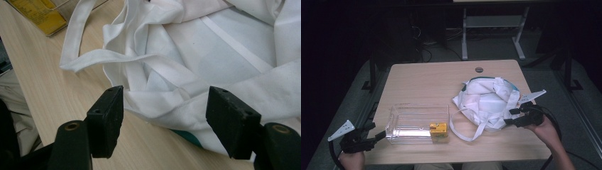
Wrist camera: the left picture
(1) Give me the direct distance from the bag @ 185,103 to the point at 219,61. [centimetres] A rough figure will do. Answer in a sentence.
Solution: The Euclidean distance from the bag @ 185,103 to the point at 219,61 measures 9 centimetres.
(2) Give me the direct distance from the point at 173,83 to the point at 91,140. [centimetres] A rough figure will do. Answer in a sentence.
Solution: The Euclidean distance from the point at 173,83 to the point at 91,140 measures 11 centimetres.
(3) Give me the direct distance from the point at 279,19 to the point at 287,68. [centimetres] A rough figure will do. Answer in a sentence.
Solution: The Euclidean distance from the point at 279,19 to the point at 287,68 measures 9 centimetres.
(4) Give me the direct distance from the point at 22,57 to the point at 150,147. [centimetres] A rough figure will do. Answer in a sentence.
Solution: The Euclidean distance from the point at 22,57 to the point at 150,147 measures 27 centimetres.
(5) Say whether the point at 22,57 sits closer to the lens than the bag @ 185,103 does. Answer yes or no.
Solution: No
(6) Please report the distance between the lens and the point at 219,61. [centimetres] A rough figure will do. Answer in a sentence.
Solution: From the viewpoint of this photo, the point at 219,61 is 20 centimetres away.
